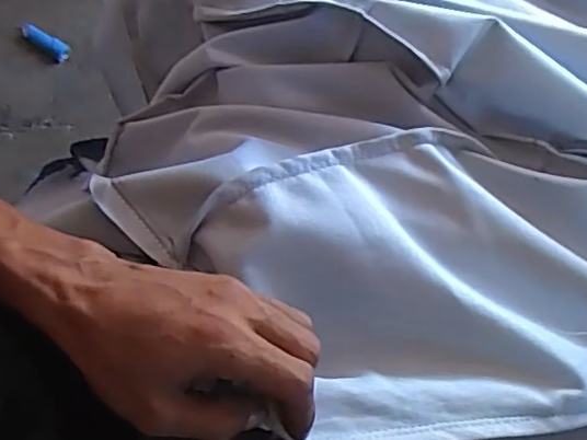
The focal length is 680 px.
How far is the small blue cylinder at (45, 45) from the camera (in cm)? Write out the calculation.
Endpoints: (22, 24), (67, 59)
True size ≈ 11.6 cm
Size in pixels = √((67 − 22)² + (59 − 24)²) = 57 px
Distance = focal length × true size ÷ size in pixels = 680 × 11.6 ÷ 57 = 138.4 cm
